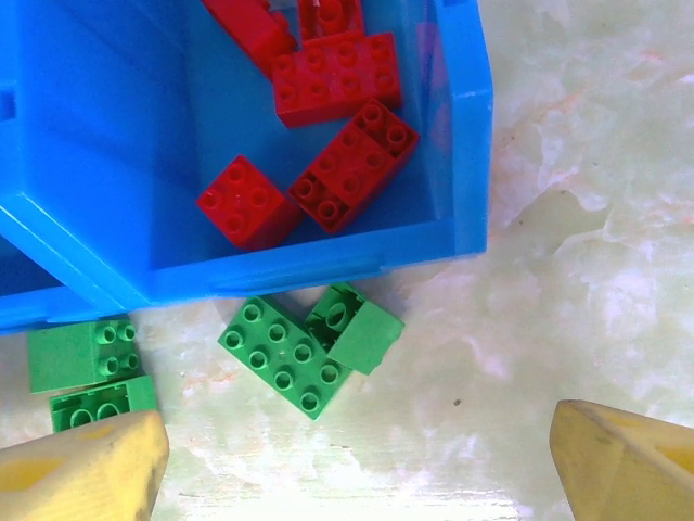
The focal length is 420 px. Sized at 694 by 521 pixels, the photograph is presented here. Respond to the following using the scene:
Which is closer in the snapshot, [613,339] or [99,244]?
[99,244]

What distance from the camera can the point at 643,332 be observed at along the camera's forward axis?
0.648ft

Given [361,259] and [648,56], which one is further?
[648,56]

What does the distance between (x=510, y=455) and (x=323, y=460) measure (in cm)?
9.3

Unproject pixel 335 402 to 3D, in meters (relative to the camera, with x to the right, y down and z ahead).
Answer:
(-0.007, 0.073, 0.219)

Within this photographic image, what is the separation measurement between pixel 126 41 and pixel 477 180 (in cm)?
18.2

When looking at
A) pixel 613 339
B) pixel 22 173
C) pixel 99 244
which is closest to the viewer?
pixel 22 173

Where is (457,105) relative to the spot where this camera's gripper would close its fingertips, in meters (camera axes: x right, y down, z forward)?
(0.026, -0.077, 0.018)

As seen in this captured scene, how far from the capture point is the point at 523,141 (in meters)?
0.215

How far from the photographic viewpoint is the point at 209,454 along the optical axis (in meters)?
0.228

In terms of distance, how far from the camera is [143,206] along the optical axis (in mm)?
192

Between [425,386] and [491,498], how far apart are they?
61 millimetres

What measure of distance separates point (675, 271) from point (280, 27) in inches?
8.85

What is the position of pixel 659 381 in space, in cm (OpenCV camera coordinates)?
(14.4, 5.6, 19.4)

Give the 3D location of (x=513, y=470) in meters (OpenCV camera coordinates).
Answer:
(0.079, 0.101, 0.201)

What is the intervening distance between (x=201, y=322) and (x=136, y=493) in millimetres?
159

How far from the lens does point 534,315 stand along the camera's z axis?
206 mm

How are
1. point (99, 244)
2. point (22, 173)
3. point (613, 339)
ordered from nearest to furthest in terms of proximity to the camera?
point (22, 173) < point (99, 244) < point (613, 339)

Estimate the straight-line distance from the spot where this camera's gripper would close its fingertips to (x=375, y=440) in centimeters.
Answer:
13.3

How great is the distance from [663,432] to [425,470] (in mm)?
156

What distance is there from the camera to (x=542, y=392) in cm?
20.3

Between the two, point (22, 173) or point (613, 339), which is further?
point (613, 339)

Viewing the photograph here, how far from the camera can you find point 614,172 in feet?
0.676

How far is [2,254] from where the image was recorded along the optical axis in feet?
0.848

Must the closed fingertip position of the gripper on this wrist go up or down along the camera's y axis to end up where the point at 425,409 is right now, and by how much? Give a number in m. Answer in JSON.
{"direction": "down", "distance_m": 0.038}

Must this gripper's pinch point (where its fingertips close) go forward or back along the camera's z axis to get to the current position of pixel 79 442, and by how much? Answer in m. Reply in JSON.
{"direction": "back", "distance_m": 0.017}

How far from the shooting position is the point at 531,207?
0.693 feet
